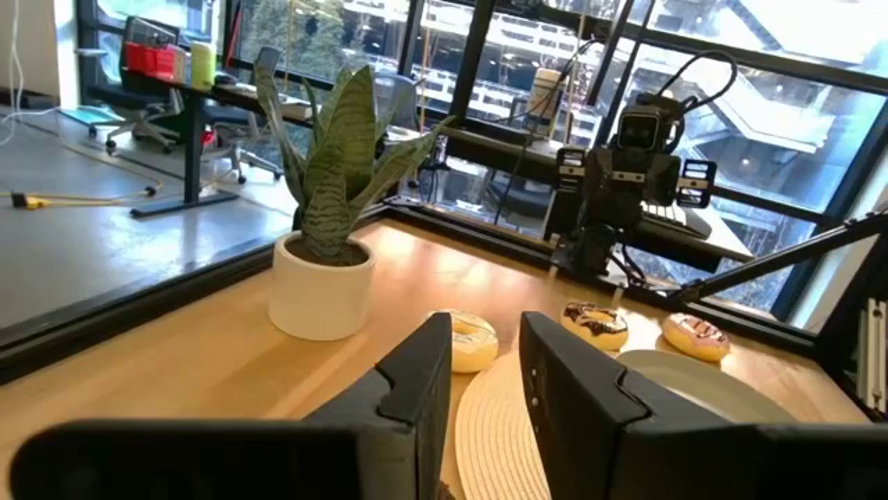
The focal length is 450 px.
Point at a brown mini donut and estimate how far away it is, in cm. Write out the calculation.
Pixel: (597, 324)
Edge pixels: (565, 309), (626, 339)
Size in pixels = √((626 - 565)² + (339 - 309)²) = 68 px
Actual size ≈ 7.9 cm
Depth = focal length × actual size / size in pixels = 450 × 7.9 / 68 = 52.3 cm
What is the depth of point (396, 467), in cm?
3.9
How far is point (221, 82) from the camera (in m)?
2.21
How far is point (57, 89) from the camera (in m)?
3.36
